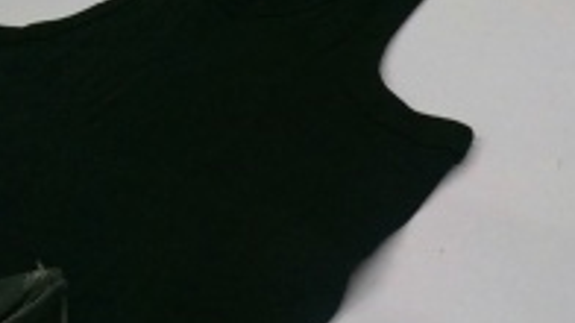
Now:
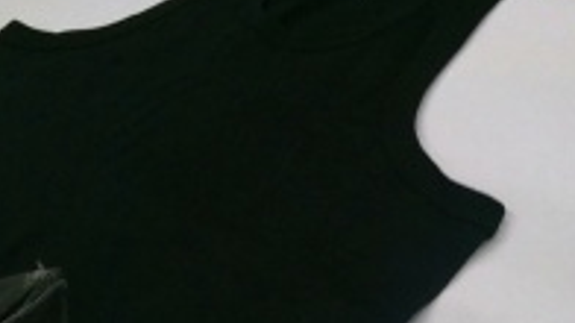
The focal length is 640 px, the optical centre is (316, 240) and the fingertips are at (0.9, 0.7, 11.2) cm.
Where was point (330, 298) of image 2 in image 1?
[300, 230]
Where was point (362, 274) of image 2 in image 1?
[332, 206]
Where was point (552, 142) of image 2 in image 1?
[518, 69]
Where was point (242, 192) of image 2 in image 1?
[208, 146]
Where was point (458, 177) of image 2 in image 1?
[425, 109]
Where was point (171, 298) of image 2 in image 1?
[140, 247]
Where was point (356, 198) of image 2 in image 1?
[323, 138]
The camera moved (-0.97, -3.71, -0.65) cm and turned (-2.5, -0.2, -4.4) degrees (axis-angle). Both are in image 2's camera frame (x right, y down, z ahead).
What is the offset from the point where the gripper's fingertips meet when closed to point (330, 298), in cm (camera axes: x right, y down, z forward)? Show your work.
Same point in image 1: (300, 230)
Lens distortion: small
Without the rotation = (300, 230) rotated by (2.5, 0.2, 4.4) degrees = (304, 201)
Shift in y = 201 - 298 = -97 px
Pixels from centre = 201 - 240 = -39 px
Depth = (focal length × move down - pixels from centre × move ahead) / shift = (640 × (-3.71) - (-39) × (-0.65)) / (-97) = (-2374.4 - 25.35) / (-97) = -2399.75 / (-97) = 24.7 cm
Right of the camera = (x - centre x) × depth / focal length = (330 - 316) × 24.7 / 640 = 0.5 cm
Down from the camera = (y - centre y) × depth / focal length = (298 - 240) × 24.7 / 640 = 2.2 cm
Offset = (right, down, depth) - fingertips = (0.5, 2.2, 24.7) - (0.9, 0.7, 11.2) = (-0.4, 1.5, 13.5) cm
If I closed now, would that point be between the fingertips? no
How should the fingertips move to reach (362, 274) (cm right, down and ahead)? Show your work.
Same point in image 1: (332, 206)
Lens distortion: small
Without the rotation = (332, 206) rotated by (2.5, 0.2, 4.4) degrees = (338, 179)
Shift in y = 179 - 274 = -95 px
Pixels from centre = 179 - 240 = -61 px
Depth = (focal length × move down - pixels from centre × move ahead) / shift = (640 × (-3.71) - (-61) × (-0.65)) / (-95) = (-2374.4 - 39.65) / (-95) = -2414.05 / (-95) = 25.4 cm
Right of the camera = (x - centre x) × depth / focal length = (362 - 316) × 25.4 / 640 = 1.8 cm
Down from the camera = (y - centre y) × depth / focal length = (274 - 240) × 25.4 / 640 = 1.3 cm
Offset = (right, down, depth) - fingertips = (1.8, 1.3, 25.4) - (0.9, 0.7, 11.2) = (0.9, 0.6, 14.2) cm
If I closed now, would that point be between the fingertips? no
